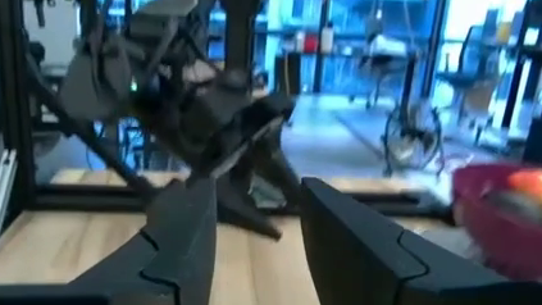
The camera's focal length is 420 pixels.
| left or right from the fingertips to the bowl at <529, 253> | Right. |
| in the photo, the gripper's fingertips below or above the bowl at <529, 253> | Above. |
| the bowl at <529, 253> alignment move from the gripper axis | 219 mm right, then 139 mm down. |
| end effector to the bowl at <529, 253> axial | 164 mm. |
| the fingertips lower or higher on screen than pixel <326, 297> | Higher. |
